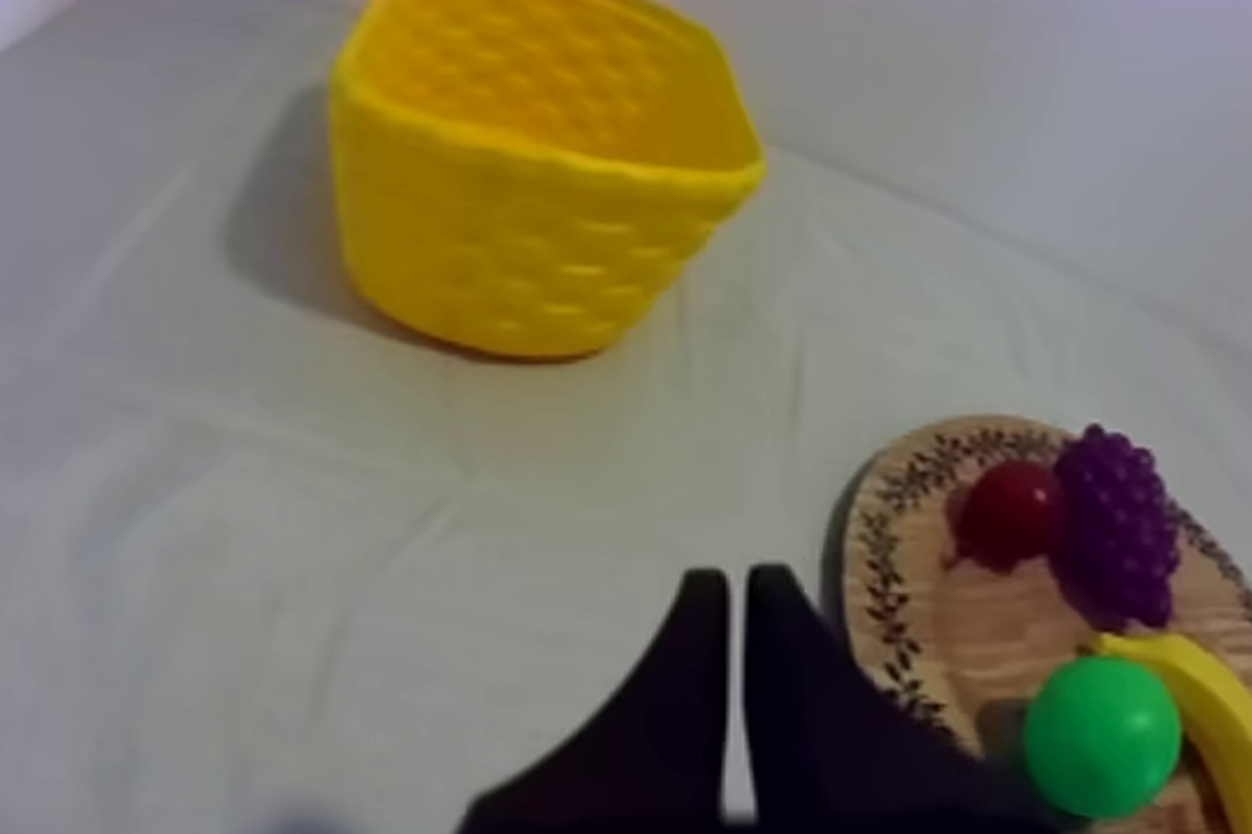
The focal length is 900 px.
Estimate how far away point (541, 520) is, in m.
0.36
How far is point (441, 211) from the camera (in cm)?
33.9
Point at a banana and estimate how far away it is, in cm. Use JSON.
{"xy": [1232, 730], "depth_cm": 37.2}
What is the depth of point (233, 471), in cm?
31.7
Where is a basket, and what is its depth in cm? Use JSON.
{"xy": [550, 156], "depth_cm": 32.3}
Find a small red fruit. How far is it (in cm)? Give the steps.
Location: (1009, 522)
Edges: (1008, 462), (1008, 566)
Size in pixels = 566 − 462 = 104 px
True size ≈ 5.2 cm
Depth = focal length × true size / size in pixels = 900 × 5.2 / 104 = 45.0 cm
